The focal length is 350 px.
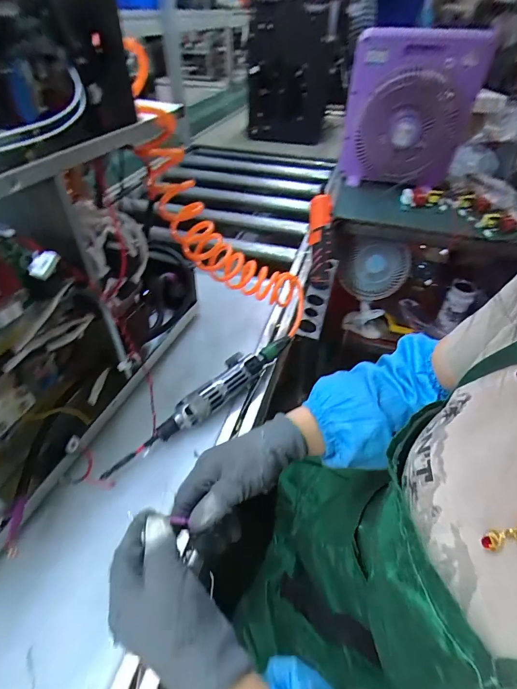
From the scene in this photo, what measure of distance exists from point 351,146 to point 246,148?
0.452 metres

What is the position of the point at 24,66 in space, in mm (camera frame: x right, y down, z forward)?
(-192, -228, 286)

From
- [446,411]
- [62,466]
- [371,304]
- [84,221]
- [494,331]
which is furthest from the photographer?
[371,304]

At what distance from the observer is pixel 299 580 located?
0.441 m

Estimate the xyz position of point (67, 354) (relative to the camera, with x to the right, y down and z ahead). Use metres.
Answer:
(-0.245, 0.013, 0.443)

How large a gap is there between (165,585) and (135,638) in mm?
37

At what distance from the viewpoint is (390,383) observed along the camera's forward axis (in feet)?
1.221

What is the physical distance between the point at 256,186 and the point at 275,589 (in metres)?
1.084

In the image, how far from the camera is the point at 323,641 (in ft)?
1.238

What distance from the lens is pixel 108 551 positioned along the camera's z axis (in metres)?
0.375

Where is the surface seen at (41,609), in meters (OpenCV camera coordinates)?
(-0.214, 0.262, 0.341)

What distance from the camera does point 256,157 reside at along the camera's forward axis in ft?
4.270

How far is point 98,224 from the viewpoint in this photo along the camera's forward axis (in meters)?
0.379

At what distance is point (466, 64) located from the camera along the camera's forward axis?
839mm

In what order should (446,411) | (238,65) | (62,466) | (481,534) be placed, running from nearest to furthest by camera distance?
(481,534), (446,411), (62,466), (238,65)

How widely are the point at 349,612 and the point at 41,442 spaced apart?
418 mm

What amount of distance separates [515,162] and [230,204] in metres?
0.835

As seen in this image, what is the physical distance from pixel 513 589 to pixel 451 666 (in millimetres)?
53

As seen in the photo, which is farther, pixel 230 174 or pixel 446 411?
pixel 230 174

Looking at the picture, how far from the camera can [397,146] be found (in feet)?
3.036

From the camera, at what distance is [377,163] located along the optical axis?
3.199 feet

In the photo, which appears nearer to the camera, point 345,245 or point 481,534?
point 481,534

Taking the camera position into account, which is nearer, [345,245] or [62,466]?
[62,466]
